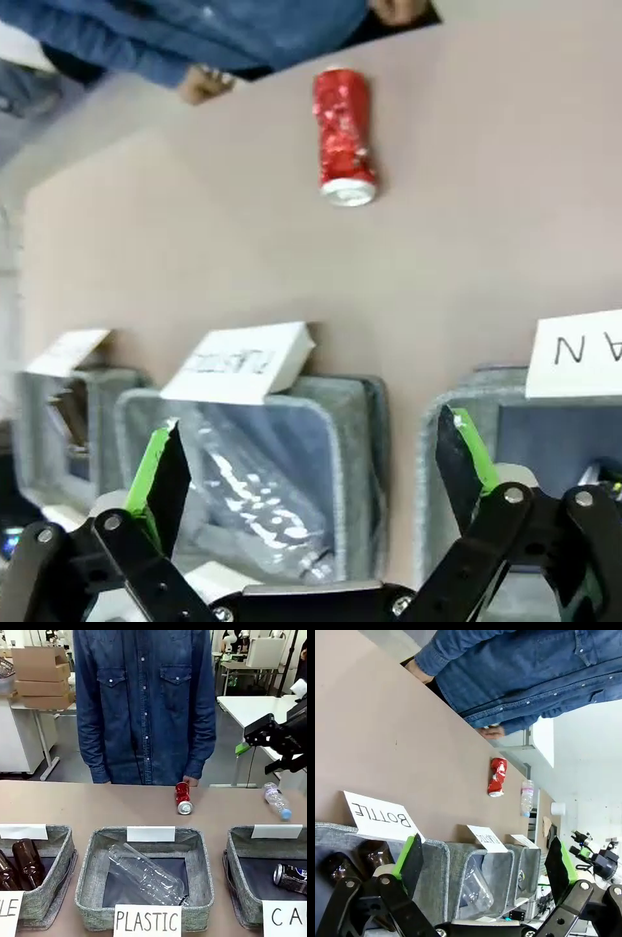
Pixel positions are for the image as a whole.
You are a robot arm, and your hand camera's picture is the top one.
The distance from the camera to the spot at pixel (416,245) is 42.6cm.
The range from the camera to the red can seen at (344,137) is 42.0cm.
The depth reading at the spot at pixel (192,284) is 57.5cm.
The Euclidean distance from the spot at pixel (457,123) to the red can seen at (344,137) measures 10.6cm.
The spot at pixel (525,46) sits 36.3cm from the camera.
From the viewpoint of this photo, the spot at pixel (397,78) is 43.3cm away.
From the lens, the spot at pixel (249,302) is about 52.7cm away.
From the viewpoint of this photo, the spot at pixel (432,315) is 41.8cm away.
